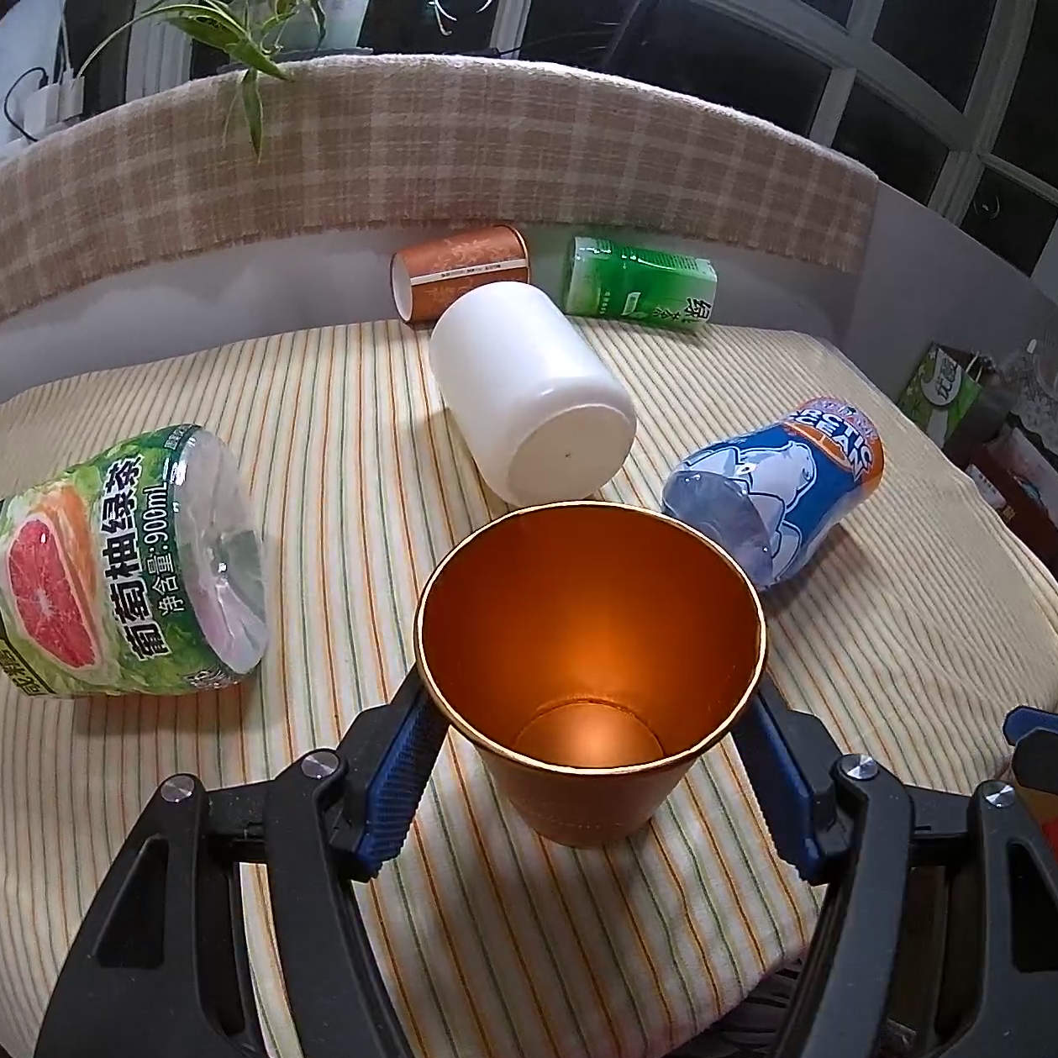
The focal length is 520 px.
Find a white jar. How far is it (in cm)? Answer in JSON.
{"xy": [544, 418], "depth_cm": 18.6}
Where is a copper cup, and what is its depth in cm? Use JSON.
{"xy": [592, 643], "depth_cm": 13.8}
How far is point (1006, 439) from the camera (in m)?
0.67
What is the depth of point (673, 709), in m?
0.13
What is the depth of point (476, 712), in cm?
11.3
